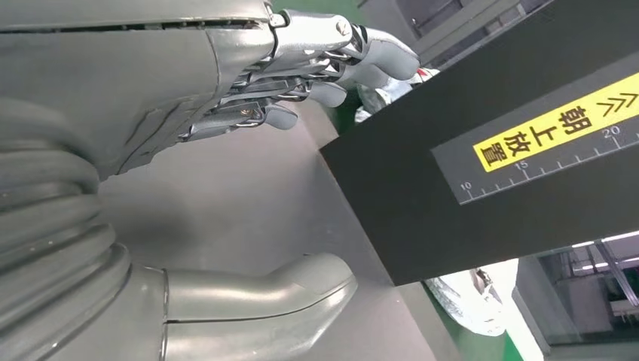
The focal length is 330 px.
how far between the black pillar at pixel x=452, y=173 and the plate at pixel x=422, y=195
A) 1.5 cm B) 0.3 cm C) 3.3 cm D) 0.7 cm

C

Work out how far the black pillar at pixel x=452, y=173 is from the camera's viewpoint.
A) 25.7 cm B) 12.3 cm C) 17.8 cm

A

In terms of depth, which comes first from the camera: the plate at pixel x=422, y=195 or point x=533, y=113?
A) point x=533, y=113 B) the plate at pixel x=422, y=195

A

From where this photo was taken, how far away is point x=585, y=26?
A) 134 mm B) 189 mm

B

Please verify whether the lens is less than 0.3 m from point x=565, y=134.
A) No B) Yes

B

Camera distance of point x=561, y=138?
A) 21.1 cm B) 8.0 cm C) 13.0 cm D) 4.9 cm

A

